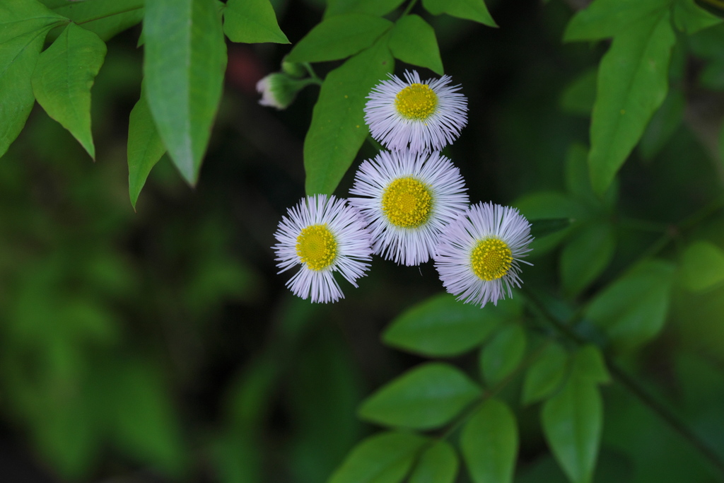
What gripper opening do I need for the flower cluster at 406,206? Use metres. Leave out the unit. 0.043
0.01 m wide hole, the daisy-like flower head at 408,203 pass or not no
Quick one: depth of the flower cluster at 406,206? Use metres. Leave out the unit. 0.140
